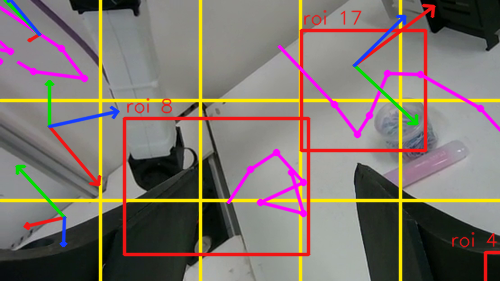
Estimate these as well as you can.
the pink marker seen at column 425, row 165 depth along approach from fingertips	13.7 centimeters
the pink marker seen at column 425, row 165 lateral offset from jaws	15.5 centimeters right
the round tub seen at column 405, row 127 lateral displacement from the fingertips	13.6 centimeters right
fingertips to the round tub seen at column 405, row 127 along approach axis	17.6 centimeters
